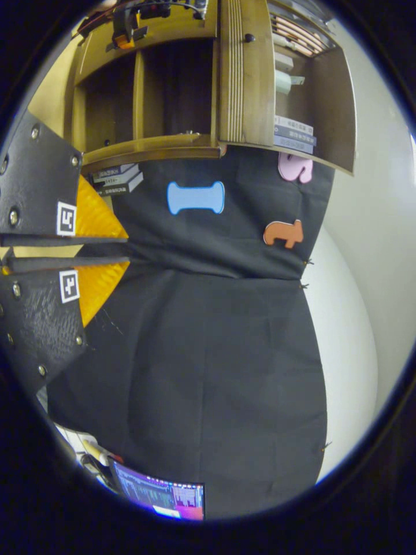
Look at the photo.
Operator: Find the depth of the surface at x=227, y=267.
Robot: ~104.9 centimetres.
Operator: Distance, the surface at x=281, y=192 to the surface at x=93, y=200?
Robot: ~95.6 centimetres.
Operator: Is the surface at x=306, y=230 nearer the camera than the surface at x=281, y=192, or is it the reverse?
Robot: The surface at x=281, y=192.
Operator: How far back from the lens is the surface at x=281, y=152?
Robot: ~67.6 centimetres.
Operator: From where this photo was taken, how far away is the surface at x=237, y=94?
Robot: ~25.0 centimetres.
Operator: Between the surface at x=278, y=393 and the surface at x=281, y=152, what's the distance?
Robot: ~108.7 centimetres.
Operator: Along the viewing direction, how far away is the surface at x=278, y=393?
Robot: ~64.2 centimetres.
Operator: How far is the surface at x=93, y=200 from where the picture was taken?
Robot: ~8.2 centimetres.
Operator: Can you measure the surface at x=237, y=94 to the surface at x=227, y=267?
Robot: ~86.6 centimetres.
